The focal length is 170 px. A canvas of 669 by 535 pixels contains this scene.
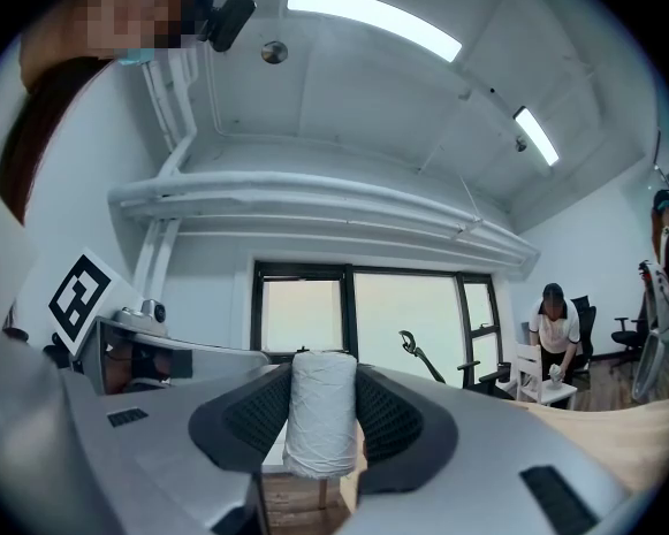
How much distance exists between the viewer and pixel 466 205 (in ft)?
7.485

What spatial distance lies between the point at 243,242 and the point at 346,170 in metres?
1.299

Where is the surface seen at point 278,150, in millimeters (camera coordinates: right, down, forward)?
(-599, -1287, 1642)

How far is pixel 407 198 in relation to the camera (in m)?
1.215

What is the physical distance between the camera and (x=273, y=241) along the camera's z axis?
140.1cm

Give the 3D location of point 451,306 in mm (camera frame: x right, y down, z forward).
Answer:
(1611, 520, 2099)

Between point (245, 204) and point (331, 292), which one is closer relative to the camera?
point (245, 204)

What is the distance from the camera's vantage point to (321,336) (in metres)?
1.555

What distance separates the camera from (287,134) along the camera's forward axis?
1.659 m

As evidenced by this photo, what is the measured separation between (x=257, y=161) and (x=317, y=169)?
61.8 centimetres

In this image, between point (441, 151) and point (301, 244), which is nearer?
point (301, 244)

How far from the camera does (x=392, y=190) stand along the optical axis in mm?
1192

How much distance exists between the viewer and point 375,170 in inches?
75.10

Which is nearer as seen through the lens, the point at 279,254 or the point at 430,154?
the point at 279,254

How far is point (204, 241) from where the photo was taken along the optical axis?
1.242 m

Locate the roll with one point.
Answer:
[322,399]

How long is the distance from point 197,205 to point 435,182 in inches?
111.76

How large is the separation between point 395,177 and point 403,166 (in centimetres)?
37.4
